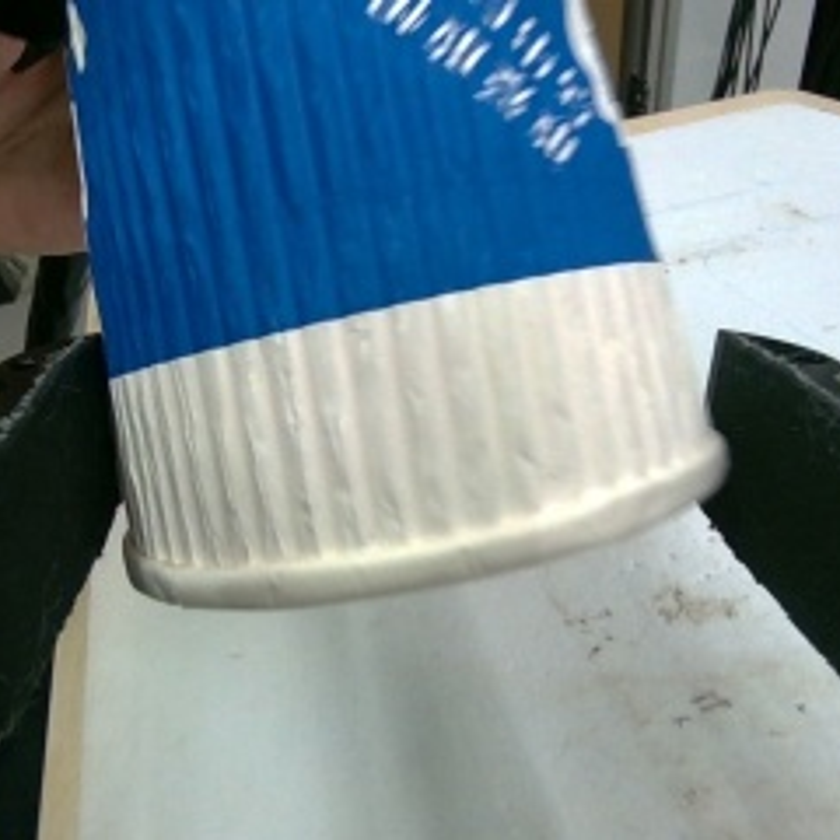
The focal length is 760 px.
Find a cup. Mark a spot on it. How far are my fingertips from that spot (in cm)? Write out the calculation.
Where the fingertips would meet: at (405, 463), depth ~ 11.2 cm
Cup: at (393, 421), depth ~ 8.4 cm
Forward = object depth - fingertip depth = 8.4 - 11.2 = -2.8 cm
Right of the fingertips ~ -0.4 cm
Down from the fingertips ~ -0.6 cm
Distance = sqrt(forward**2 + right**2 + down**2) = sqrt((-2.8)**2 + (-0.4)**2 + (-0.6)**2) = 2.9 cm
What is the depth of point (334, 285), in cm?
8.5
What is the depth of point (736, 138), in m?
0.522
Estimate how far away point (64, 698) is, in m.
0.223
